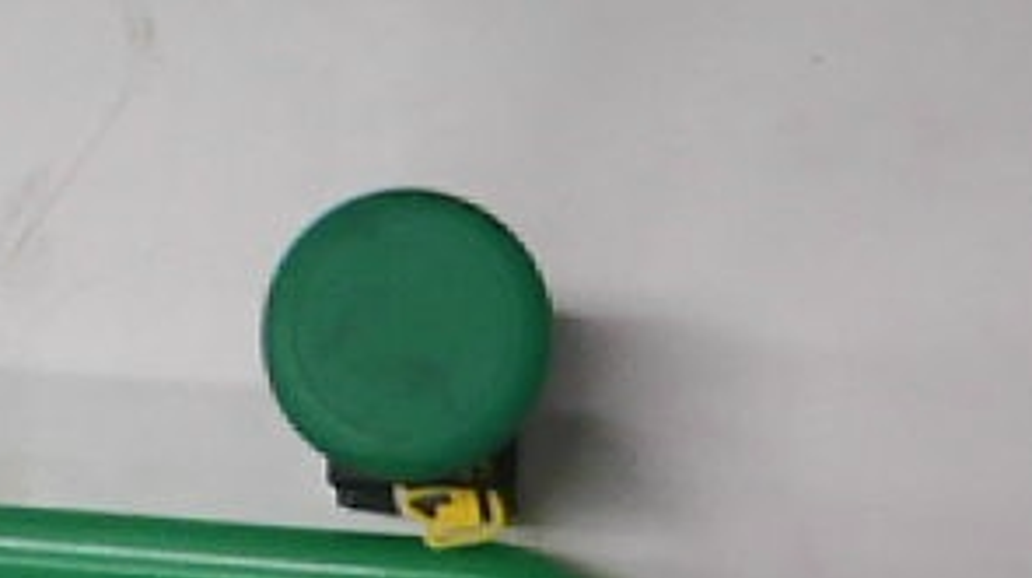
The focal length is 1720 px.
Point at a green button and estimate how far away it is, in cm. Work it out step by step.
Position in the image: (407, 313)
Opposite edges: (361, 470), (452, 198)
Span in the image = sqrt((452 - 361)^2 + (470 - 198)^2) = 287 px
True span ≈ 3.8 cm
Distance = focal length * true span / span in the image = 1720 * 3.8 / 287 = 22.8 cm
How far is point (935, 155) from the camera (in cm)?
30.3
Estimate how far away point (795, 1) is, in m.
0.31
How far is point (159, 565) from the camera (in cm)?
27.1
